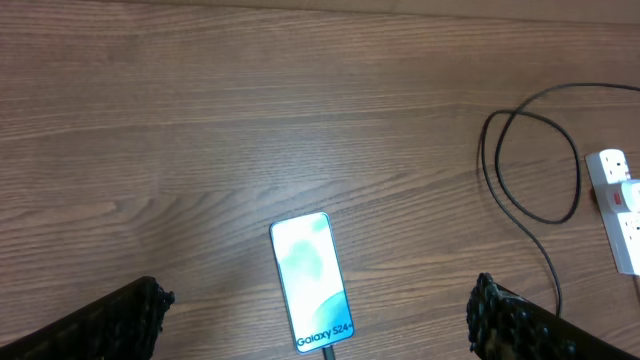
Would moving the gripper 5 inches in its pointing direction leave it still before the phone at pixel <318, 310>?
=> Yes
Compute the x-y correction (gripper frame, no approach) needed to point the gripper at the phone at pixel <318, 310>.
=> Left 0.1 inches and down 9.6 inches
